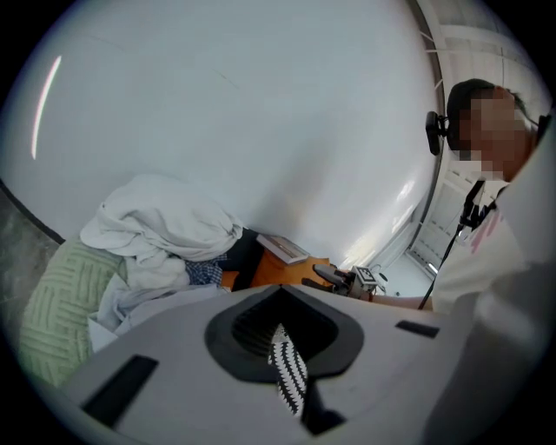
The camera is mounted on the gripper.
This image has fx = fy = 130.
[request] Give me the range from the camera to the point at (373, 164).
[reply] about 0.592 m
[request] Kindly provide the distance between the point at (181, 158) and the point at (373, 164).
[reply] about 0.853 m
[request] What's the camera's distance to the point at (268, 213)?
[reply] about 0.519 m
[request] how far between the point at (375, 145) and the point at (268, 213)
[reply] about 0.644 m
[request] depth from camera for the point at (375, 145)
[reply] about 0.521 m
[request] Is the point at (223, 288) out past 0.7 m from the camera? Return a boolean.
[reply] false
